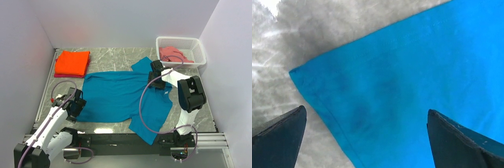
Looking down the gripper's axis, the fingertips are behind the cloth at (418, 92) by 52 millimeters.
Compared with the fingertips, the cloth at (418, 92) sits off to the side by 50 millimeters right.
